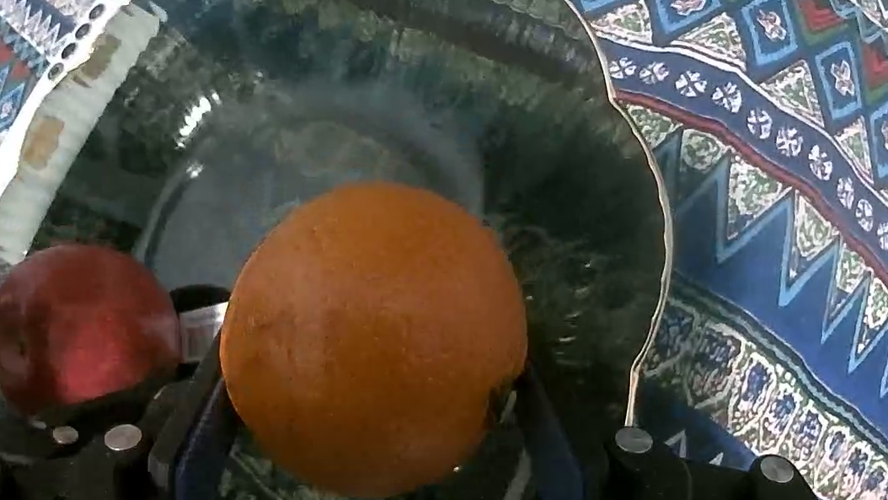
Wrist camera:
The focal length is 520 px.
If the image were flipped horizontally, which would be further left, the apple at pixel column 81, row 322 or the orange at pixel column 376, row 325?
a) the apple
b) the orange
b
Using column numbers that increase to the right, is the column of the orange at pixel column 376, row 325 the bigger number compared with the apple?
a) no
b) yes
b
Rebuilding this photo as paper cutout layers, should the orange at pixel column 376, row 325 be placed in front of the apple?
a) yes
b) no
a
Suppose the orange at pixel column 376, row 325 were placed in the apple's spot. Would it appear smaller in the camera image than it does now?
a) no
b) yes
b
